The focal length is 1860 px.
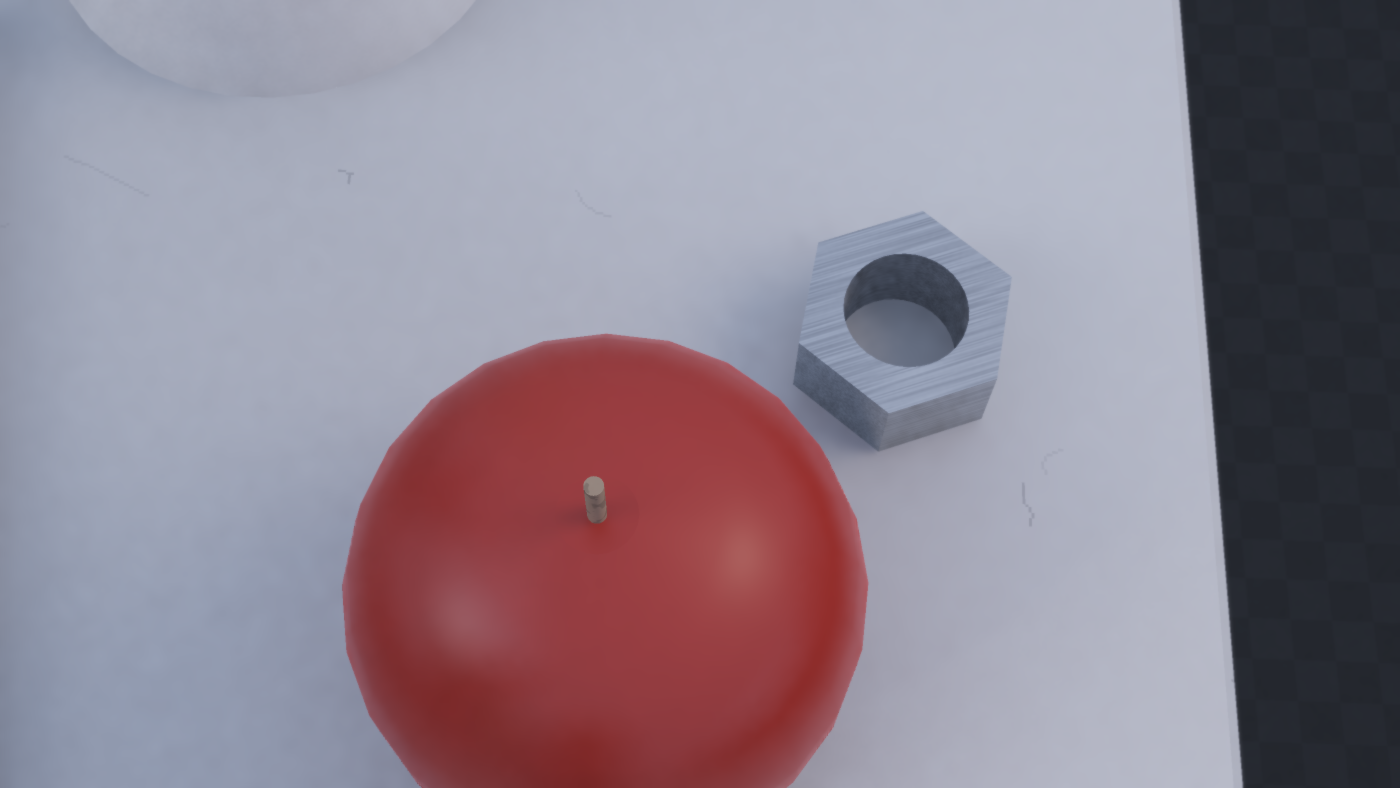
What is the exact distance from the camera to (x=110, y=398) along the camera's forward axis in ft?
1.021

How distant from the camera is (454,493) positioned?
0.779 ft

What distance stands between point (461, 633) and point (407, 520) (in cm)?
1.8

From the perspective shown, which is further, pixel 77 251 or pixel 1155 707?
pixel 77 251

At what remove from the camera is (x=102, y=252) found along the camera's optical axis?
322 millimetres

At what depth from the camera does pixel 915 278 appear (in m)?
0.312

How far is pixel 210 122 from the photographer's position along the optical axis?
332mm

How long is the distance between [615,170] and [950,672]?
0.348ft

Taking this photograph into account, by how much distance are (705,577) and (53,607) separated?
0.405 feet

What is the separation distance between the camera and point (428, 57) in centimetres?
33.8

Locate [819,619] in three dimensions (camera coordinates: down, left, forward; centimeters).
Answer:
(2.9, -1.5, 24.1)

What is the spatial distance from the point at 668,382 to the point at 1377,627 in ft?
2.519

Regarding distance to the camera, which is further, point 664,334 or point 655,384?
point 664,334

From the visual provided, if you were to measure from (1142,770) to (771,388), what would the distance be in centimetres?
8.6

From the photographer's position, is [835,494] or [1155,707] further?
[1155,707]

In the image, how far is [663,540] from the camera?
23.2cm

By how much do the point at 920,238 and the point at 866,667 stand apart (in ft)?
0.231

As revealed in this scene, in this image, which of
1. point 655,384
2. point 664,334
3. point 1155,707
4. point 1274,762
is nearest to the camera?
point 655,384

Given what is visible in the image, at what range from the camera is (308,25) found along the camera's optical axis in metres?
0.317

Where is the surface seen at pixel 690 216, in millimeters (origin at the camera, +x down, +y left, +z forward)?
(-31, 2, 326)

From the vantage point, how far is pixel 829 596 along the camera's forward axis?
0.243 metres

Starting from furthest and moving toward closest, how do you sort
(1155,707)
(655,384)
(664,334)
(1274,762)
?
(1274,762)
(664,334)
(1155,707)
(655,384)

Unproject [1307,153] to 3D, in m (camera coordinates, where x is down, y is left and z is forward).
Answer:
(-0.133, -0.337, 1.030)
